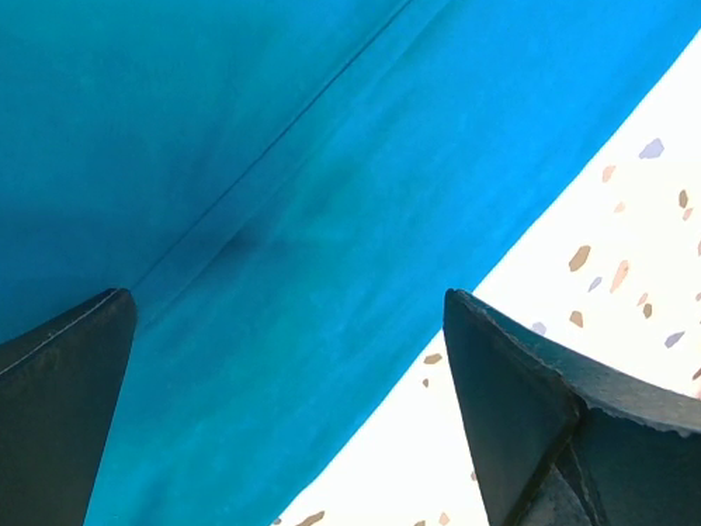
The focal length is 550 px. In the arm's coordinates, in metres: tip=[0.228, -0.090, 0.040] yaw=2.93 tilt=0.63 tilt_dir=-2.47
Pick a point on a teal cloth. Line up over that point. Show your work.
Teal cloth: at (277, 101)
Spot straight below the gripper: (249, 254)
Error right in the picture ≈ 0.009 m
Error up in the picture ≈ 0.047 m
Picture right, in the arm's axes = (cos(yaw), sin(yaw)) = (cos(2.93), sin(2.93)) = (-0.978, 0.210)
Picture up, in the arm's axes = (-sin(yaw), cos(yaw)) = (-0.210, -0.978)
Move = error right · picture right + error up · picture up = 0.009 · (-0.978, 0.210) + 0.047 · (-0.210, -0.978) = (-0.019, -0.044) m
Goal = tip + move = (0.228, -0.090) + (-0.019, -0.044) = (0.209, -0.134) m
Length of the move = √((-0.019)² + (-0.044)²) = 0.048 m
Lined up to begin with (within 0.02 m)? 0.048 ≥ 0.02, so no
